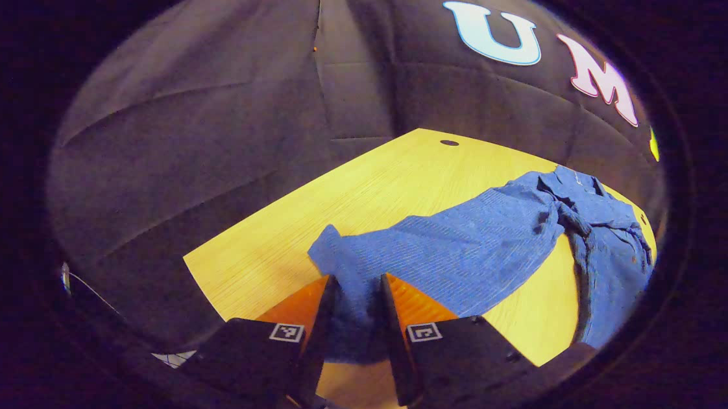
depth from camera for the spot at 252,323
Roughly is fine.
0.07 m
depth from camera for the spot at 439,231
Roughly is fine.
0.21 m
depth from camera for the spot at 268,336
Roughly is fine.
0.06 m
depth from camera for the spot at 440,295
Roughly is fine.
0.15 m
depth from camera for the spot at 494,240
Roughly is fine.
0.19 m
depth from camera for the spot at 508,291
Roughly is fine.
0.14 m
